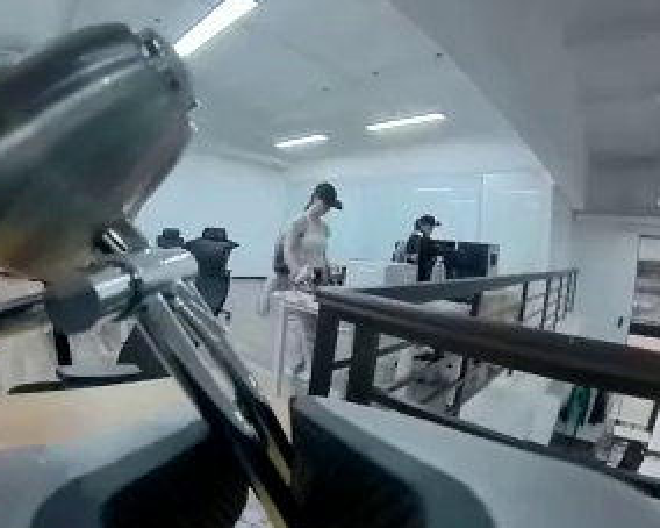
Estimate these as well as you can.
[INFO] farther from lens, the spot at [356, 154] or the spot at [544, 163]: the spot at [356, 154]
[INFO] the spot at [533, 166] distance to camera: 4.61 m
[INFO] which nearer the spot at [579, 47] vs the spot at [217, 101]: the spot at [579, 47]
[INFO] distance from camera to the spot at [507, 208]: 4.84 m
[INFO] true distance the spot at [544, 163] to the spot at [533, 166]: 1.22 m
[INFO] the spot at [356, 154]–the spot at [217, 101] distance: 2.65 m
